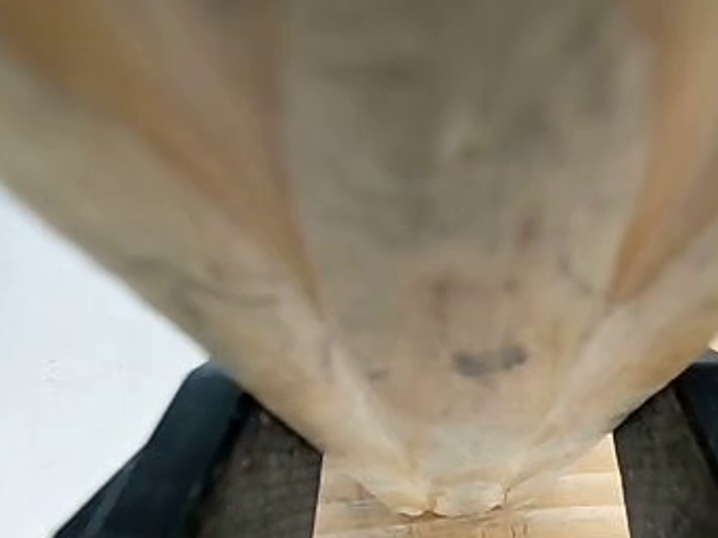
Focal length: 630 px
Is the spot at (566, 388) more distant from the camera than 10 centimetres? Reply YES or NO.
NO
